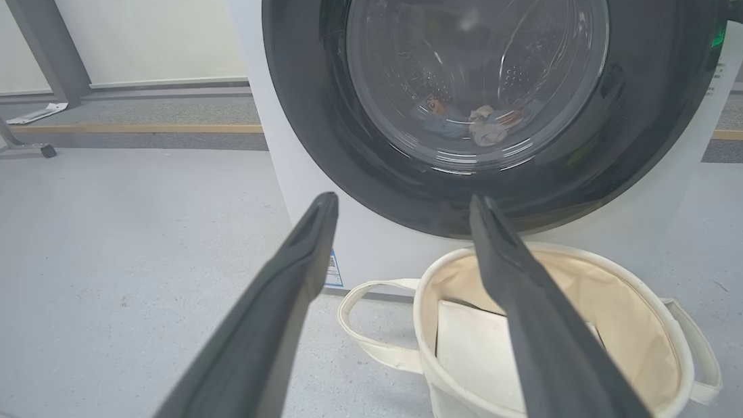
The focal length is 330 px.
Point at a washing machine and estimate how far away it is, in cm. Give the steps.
Pixel: (501, 65)
Opposite edges: (257, 110), (721, 110)
Apparent size = 721 - 257 = 464 px
True size ≈ 57.4 cm
Depth = focal length × true size / apparent size = 330 × 57.4 / 464 = 40.8 cm
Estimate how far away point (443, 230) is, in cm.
47.7
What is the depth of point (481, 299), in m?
0.513
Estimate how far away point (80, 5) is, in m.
1.472
